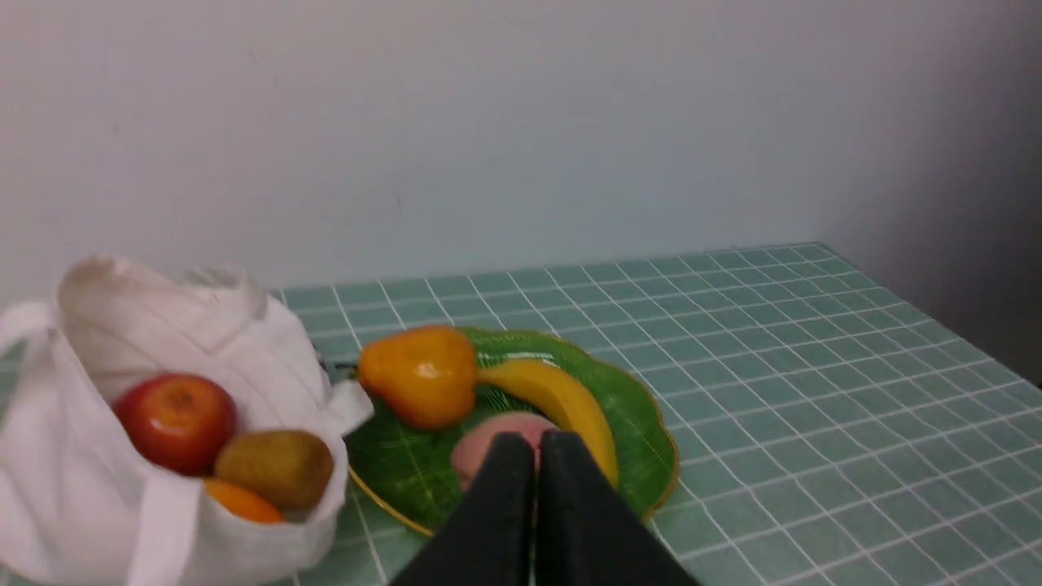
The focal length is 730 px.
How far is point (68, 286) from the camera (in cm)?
46.3
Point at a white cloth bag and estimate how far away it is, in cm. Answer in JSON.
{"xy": [154, 317], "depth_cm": 50.4}
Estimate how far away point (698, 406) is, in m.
0.651
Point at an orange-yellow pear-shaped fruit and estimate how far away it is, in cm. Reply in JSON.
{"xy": [420, 376], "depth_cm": 50.9}
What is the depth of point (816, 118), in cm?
88.6
